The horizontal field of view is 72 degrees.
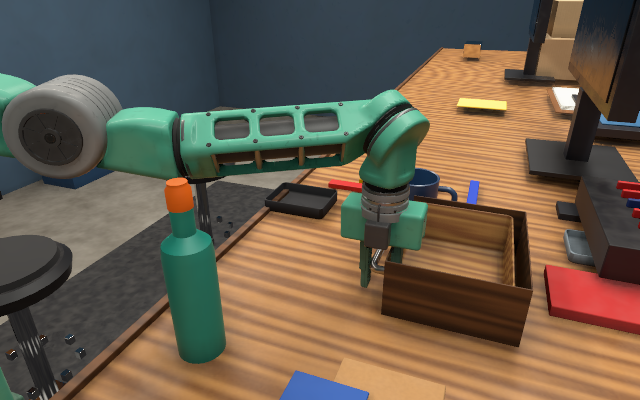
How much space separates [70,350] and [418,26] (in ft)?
14.336

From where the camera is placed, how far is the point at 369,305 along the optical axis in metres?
0.638

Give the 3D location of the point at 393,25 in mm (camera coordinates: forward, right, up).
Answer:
(4847, 810, 1922)

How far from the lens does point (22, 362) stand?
1878 millimetres

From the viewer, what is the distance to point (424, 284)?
0.573 metres

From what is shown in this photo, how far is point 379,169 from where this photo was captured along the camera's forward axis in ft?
1.795

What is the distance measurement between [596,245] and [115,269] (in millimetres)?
2433

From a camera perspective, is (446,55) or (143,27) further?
(143,27)

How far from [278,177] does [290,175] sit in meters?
0.109

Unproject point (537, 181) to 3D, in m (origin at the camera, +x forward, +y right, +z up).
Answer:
(1.044, 0.516, 0.044)

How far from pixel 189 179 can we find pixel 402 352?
165.3 centimetres

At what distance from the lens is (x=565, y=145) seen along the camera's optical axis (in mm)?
1114

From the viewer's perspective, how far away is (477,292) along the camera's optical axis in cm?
55.0

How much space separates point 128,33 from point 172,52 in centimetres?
67.7

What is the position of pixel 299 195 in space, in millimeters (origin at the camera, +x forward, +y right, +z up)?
(972, -45, 10)

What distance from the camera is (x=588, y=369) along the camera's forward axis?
529mm

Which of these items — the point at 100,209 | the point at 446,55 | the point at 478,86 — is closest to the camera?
the point at 478,86

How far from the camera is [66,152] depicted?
46.9 centimetres

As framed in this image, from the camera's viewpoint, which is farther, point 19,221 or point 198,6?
point 198,6

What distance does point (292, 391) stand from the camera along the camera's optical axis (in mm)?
435

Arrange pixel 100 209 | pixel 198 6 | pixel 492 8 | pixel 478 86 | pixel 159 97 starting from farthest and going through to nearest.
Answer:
pixel 198 6 → pixel 159 97 → pixel 492 8 → pixel 100 209 → pixel 478 86

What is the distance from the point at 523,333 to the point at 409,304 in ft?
0.505

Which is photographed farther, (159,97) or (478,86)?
(159,97)
